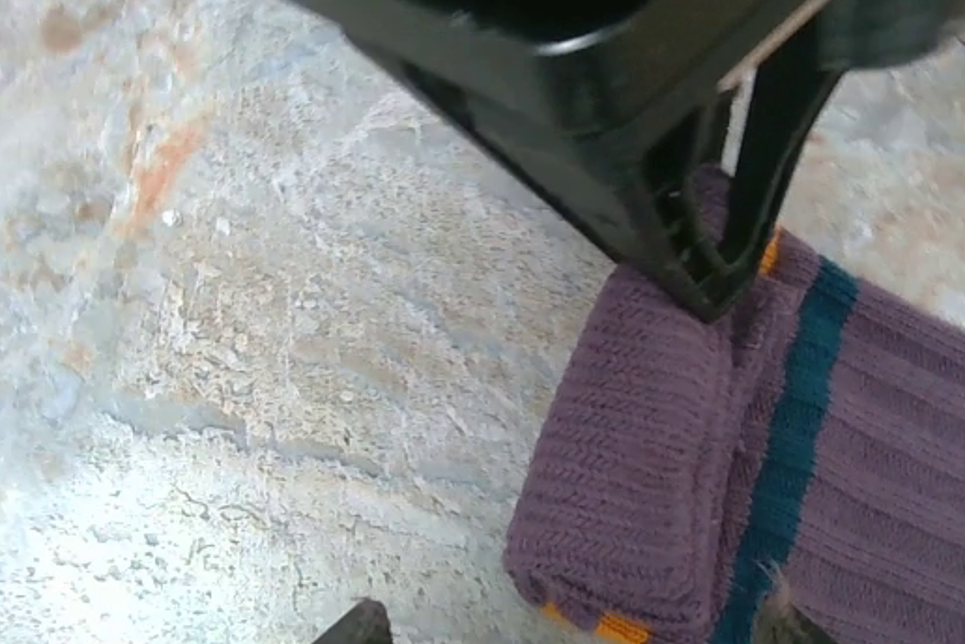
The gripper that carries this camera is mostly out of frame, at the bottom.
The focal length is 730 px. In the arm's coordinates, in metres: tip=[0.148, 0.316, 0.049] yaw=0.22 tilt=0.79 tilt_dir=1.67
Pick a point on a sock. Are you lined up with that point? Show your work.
Sock: at (947, 497)
Spot straight below the gripper: (544, 633)
Offset right in the image: about 0.083 m
Offset up in the image: about 0.027 m
Image right, in the arm's axes = (cos(yaw), sin(yaw)) = (cos(0.22), sin(0.22)) = (0.976, 0.218)
Image up, in the arm's axes = (-sin(yaw), cos(yaw)) = (-0.218, 0.976)
Move = offset right * image right + offset up * image up = 0.083 * (0.976, 0.218) + 0.027 * (-0.218, 0.976) = (0.075, 0.044) m
Goal = tip + move = (0.148, 0.316) + (0.075, 0.044) = (0.223, 0.360) m
Distance to move = sqrt(0.075^2 + 0.044^2) = 0.087 m
Lined up (within 0.02 m)? 0.087 >= 0.02, so no
